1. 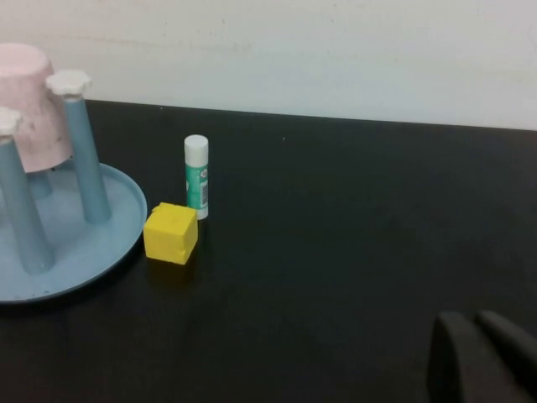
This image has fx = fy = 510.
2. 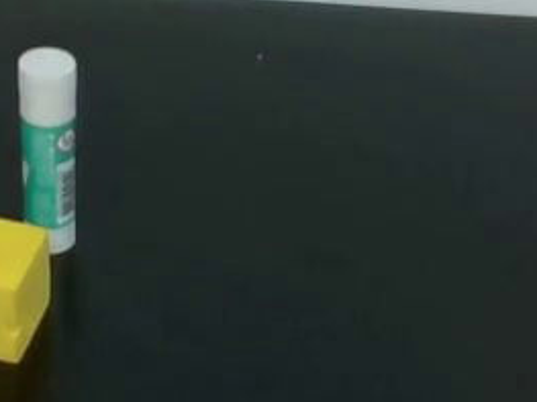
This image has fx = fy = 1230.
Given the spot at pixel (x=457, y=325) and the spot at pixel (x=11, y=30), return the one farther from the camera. the spot at pixel (x=11, y=30)
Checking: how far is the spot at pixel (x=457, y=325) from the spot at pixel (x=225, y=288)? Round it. 8 cm
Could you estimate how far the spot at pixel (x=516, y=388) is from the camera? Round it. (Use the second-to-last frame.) 8 cm
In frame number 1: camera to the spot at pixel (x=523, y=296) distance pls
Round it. 38 cm
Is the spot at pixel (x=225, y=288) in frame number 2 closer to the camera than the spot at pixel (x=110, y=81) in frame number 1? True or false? true
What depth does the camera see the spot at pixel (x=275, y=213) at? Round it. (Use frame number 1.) 43 cm
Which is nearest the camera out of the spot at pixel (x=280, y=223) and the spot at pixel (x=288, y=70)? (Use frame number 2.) the spot at pixel (x=280, y=223)
